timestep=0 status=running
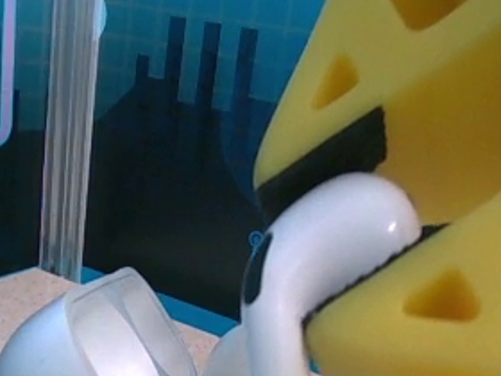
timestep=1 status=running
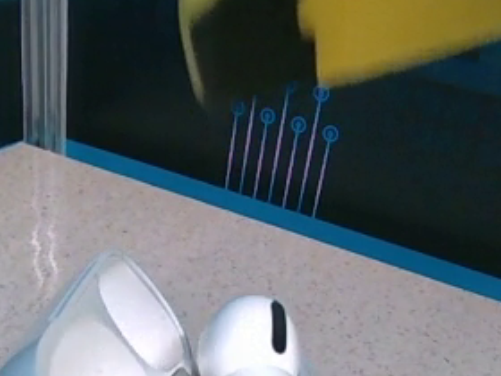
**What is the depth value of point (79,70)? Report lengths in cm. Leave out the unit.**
86.2

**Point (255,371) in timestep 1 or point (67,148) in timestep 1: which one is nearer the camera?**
point (255,371) in timestep 1

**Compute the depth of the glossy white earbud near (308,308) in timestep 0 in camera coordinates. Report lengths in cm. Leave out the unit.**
6.5

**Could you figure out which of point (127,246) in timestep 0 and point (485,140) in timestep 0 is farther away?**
point (127,246) in timestep 0

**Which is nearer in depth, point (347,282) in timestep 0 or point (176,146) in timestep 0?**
point (347,282) in timestep 0

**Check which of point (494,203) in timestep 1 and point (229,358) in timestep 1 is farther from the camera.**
point (494,203) in timestep 1

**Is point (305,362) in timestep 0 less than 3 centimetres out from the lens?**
no

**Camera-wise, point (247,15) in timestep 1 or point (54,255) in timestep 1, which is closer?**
point (247,15) in timestep 1

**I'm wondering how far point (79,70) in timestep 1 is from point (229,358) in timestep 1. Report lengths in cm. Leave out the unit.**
81.8

